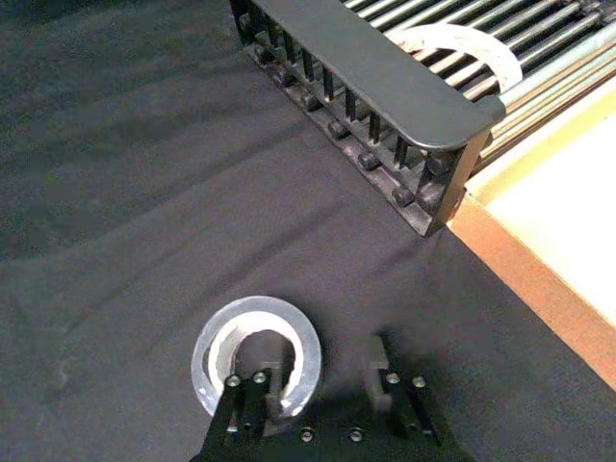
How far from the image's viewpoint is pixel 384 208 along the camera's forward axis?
0.227 meters

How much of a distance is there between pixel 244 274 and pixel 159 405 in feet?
0.261

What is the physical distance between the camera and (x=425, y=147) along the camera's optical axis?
0.137m

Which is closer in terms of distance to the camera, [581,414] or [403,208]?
[581,414]

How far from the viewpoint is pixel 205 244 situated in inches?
9.03

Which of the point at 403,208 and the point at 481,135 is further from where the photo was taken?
the point at 403,208

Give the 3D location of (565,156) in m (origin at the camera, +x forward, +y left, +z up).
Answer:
(0.227, -0.154, 0.049)

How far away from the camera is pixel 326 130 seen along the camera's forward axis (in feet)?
0.832

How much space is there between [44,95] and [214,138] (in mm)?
165

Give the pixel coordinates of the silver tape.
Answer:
(257,359)

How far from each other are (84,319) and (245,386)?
0.394ft

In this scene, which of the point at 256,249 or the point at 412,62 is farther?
the point at 256,249

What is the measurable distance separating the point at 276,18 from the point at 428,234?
0.136 metres

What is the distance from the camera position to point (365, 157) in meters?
0.228

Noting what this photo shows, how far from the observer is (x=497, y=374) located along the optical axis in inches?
7.04

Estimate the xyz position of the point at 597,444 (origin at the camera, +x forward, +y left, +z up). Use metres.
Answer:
(0.162, -0.124, -0.089)

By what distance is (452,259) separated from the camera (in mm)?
207

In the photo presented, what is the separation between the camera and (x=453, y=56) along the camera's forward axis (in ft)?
0.851
